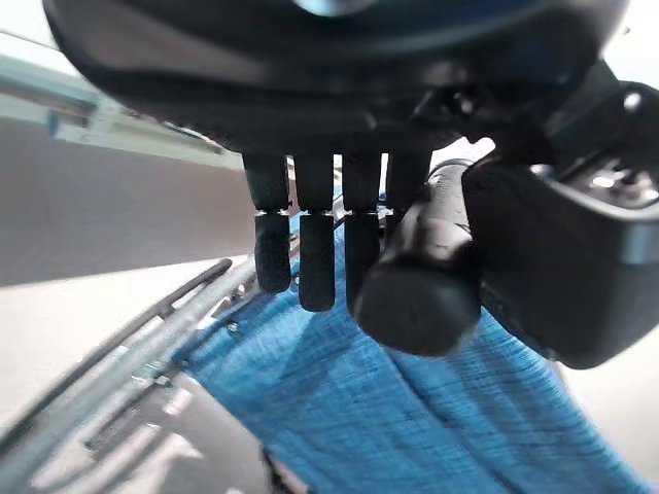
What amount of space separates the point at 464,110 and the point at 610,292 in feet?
0.138

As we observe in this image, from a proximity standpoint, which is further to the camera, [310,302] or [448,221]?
[310,302]

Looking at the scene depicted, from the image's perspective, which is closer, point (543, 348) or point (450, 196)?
point (543, 348)

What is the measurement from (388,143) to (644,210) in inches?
2.12

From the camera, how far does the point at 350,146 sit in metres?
0.083

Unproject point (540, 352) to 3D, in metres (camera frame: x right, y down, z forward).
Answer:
(0.044, 0.021, 0.071)

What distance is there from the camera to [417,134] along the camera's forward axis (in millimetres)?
76

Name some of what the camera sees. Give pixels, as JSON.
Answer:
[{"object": "black push handle", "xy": [422, 274]}]

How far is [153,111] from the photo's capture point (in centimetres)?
6.0

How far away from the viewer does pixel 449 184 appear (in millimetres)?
118

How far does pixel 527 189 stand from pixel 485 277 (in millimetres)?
23

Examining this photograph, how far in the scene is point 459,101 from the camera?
0.060 meters

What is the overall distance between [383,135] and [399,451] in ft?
0.883

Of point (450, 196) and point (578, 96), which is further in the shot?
point (450, 196)

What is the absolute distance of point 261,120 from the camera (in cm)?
6.3

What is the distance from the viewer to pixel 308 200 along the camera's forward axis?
0.379ft

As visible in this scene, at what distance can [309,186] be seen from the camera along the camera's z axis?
0.112 meters

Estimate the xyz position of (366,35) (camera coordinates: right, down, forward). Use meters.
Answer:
(0.003, -0.033, 0.045)
